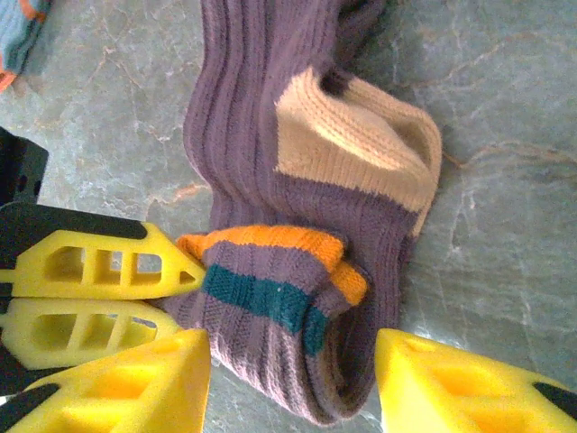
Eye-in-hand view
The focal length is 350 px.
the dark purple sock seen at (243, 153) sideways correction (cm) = left: 1.7
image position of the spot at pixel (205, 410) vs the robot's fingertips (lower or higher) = lower
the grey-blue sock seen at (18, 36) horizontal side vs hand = left
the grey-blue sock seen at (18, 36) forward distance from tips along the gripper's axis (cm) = 21.9
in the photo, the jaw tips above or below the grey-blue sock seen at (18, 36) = below
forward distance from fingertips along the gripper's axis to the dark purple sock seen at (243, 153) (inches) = 2.0
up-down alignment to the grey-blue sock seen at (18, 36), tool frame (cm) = up: 7.7
